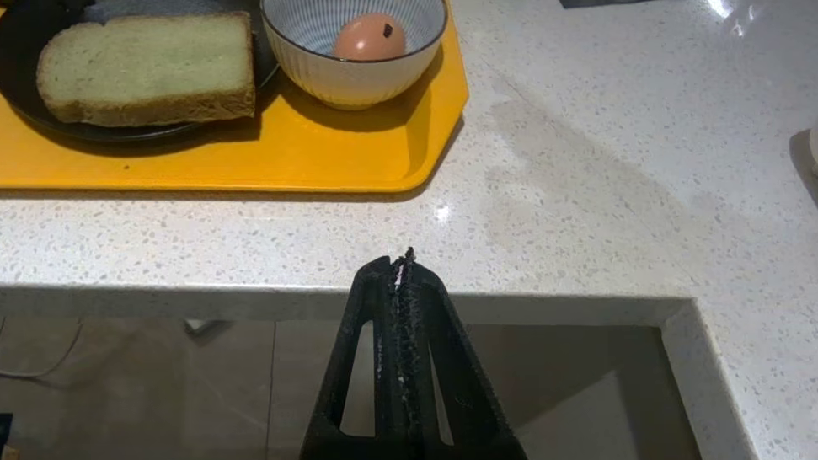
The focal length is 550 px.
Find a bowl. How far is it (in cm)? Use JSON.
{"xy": [350, 82], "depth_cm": 33.0}
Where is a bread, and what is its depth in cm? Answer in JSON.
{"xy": [140, 70], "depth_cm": 34.1}
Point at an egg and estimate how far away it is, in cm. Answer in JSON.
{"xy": [371, 34], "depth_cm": 34.4}
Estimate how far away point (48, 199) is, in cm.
32.9
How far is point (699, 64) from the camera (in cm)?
43.1
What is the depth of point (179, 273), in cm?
30.8
